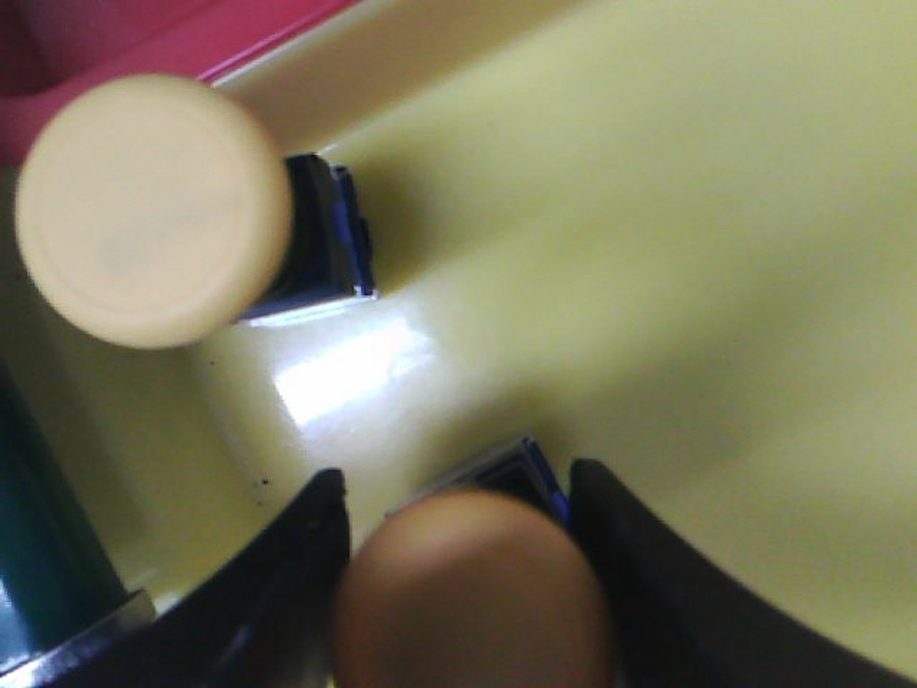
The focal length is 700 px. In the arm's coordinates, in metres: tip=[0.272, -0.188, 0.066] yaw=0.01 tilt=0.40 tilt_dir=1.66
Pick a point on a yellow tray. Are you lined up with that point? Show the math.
Yellow tray: pixel (641, 208)
Spot straight below the gripper: (472, 520)
Offset right in the picture ≈ 0.041 m
Offset up in the picture ≈ 0.062 m
Picture right, in the arm's axes = (cos(yaw), sin(yaw)) = (cos(0.01), sin(0.01)) = (1.000, 0.010)
Picture up, in the arm's axes = (-sin(yaw), cos(yaw)) = (-0.010, 1.000)
Move = offset right · picture right + offset up · picture up = 0.041 · (1.000, 0.010) + 0.062 · (-0.010, 1.000) = (0.040, 0.062) m
Target = tip + move = (0.272, -0.188) + (0.040, 0.062) = (0.312, -0.126) m
Distance to move = √(0.040² + 0.062²) = 0.074 m
Lined up (within 0.02 m)? 0.074 ≥ 0.02, so no
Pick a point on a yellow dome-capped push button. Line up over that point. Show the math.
Yellow dome-capped push button: pixel (154, 204)
Spot straight below the gripper: (472, 520)
Offset right in the picture ≈ -0.044 m
Offset up in the picture ≈ 0.048 m
Picture right, in the arm's axes = (cos(yaw), sin(yaw)) = (cos(0.01), sin(0.01)) = (1.000, 0.010)
Picture up, in the arm's axes = (-sin(yaw), cos(yaw)) = (-0.010, 1.000)
Move = offset right · picture right + offset up · picture up = -0.044 · (1.000, 0.010) + 0.048 · (-0.010, 1.000) = (-0.044, 0.048) m
Target = tip + move = (0.272, -0.188) + (-0.044, 0.048) = (0.228, -0.140) m
Distance to move = √((-0.044)² + 0.048²) = 0.065 m
Lined up before moving (within 0.02 m)? 0.065 ≥ 0.02, so no
